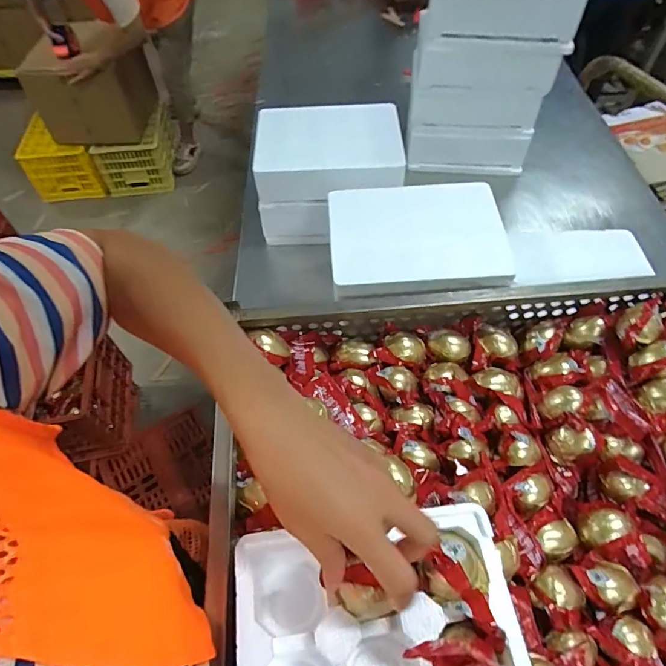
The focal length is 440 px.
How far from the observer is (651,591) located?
434 millimetres

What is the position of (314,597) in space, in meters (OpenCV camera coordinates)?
(-0.016, 0.224, 0.364)

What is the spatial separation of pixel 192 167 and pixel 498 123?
2.087 metres

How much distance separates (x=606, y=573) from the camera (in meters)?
0.436

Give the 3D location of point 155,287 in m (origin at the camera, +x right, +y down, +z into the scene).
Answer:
(-0.130, -0.033, 0.327)

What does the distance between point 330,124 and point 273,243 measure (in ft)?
0.860

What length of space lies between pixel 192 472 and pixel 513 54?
1.267m

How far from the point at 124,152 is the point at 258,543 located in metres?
2.581

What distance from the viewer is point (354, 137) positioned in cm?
88.1

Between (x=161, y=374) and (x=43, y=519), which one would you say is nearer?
(x=43, y=519)

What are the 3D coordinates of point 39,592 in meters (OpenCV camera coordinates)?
(-0.145, 0.129, 0.217)

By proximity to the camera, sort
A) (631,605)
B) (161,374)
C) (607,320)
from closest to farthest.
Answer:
(631,605)
(607,320)
(161,374)

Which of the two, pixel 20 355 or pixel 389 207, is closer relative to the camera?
pixel 20 355

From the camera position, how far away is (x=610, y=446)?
51.5 centimetres

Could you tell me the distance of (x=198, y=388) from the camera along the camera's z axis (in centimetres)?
167.7

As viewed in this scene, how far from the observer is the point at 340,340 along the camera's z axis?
614 millimetres

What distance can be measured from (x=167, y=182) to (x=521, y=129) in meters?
2.012

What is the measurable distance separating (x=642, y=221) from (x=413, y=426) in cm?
91.4

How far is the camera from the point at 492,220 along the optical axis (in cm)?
74.1

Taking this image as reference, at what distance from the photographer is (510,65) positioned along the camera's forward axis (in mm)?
888

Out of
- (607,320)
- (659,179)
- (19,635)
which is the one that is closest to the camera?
(19,635)

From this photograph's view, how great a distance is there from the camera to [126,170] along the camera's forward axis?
2427 millimetres

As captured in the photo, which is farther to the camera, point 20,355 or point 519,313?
point 519,313
